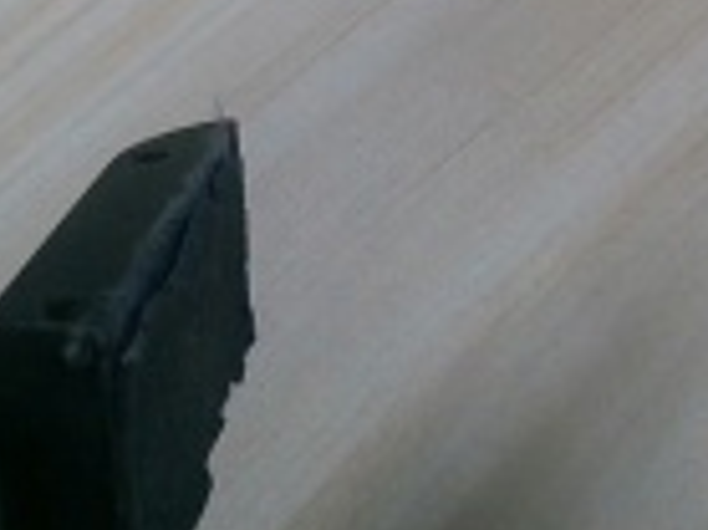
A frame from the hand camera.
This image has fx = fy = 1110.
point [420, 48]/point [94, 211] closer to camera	Point [94, 211].
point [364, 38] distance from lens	17 centimeters.
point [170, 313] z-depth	8 centimeters.
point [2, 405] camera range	7 centimeters.
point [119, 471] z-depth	7 centimeters.
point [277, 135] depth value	16 centimeters.
